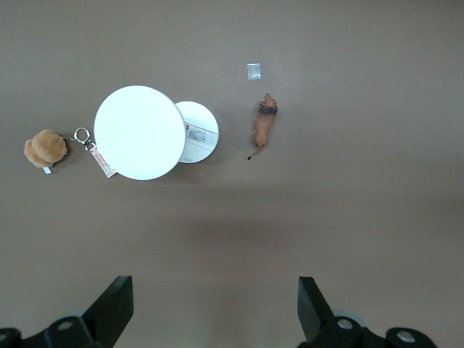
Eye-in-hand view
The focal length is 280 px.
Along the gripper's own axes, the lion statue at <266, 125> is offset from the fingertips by seven centimetres right, thirteen centimetres up and thirty-seven centimetres forward.
